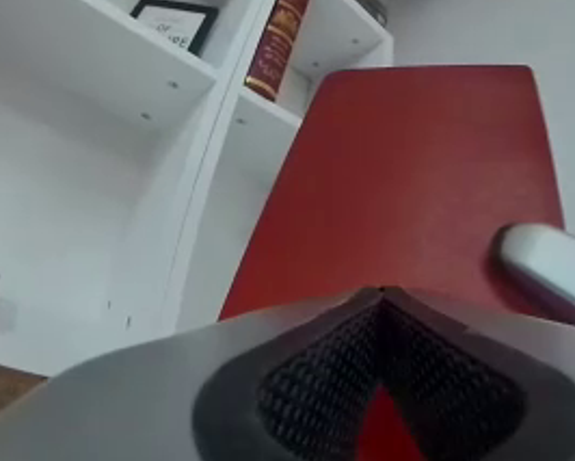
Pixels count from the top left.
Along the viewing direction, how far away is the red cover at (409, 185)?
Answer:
about 16.8 centimetres
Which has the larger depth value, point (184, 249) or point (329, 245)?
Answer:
point (184, 249)
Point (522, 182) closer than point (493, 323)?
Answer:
no
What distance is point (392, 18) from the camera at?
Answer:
about 110.3 centimetres
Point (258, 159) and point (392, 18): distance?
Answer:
about 103.9 centimetres
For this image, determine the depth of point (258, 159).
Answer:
about 55.1 centimetres
